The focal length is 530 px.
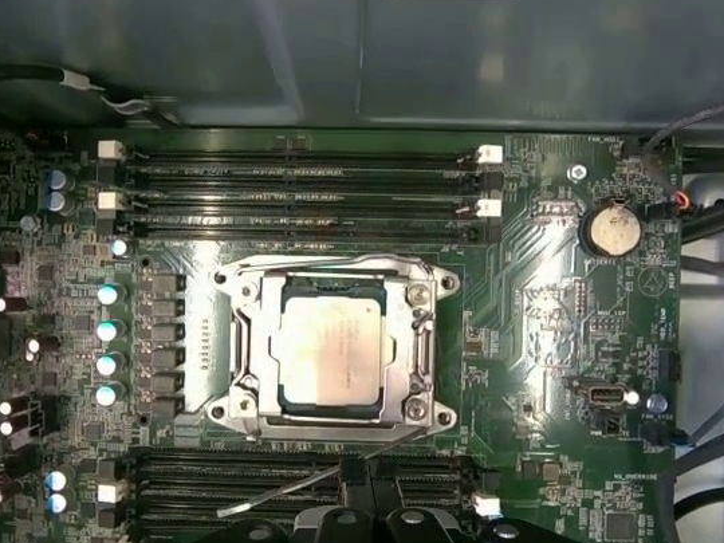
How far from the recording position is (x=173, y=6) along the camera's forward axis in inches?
5.04

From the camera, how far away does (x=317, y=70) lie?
0.166m

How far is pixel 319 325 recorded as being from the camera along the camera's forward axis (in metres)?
0.212

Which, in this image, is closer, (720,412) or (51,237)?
(720,412)

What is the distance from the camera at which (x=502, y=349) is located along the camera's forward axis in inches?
8.75

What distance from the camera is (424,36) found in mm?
143

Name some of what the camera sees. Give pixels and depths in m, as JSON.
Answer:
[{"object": "motherboard", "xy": [539, 354], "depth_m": 0.223}]

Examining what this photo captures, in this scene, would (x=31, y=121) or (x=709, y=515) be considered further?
(x=709, y=515)

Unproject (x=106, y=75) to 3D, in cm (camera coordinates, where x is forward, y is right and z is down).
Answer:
(17.6, -8.7, -6.6)

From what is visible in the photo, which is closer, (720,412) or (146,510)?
(720,412)

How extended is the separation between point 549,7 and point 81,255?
194 mm

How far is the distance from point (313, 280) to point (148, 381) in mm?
81

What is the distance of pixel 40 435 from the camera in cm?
20.7

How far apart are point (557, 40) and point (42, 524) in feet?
0.863

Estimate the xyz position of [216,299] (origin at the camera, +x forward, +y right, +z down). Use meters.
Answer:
(0.219, -0.061, 0.012)

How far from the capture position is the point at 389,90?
183 mm

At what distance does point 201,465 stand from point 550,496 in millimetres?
145

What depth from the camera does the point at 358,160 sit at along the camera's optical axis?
0.717 feet
